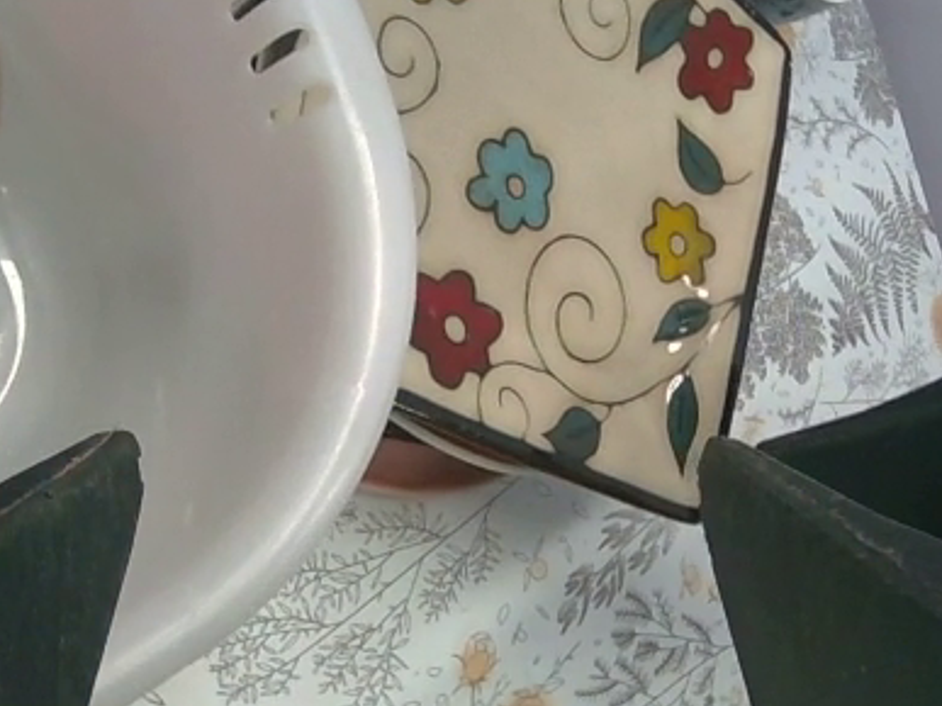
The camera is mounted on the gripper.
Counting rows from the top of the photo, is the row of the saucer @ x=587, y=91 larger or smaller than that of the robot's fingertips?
smaller

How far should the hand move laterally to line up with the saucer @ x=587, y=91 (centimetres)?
right 6 centimetres

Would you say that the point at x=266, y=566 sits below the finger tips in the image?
yes

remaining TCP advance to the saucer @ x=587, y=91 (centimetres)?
21 centimetres

